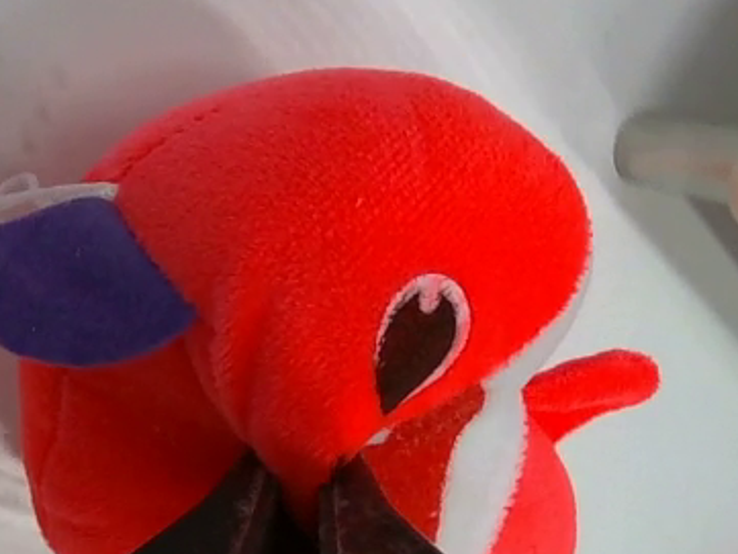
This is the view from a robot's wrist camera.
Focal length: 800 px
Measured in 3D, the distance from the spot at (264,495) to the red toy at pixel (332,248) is 3.5 cm.
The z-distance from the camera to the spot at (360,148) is 11.7 cm.
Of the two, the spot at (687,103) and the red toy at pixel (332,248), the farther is the spot at (687,103).
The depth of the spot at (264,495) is 10.7 cm.
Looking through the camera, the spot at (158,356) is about 11.9 cm away.
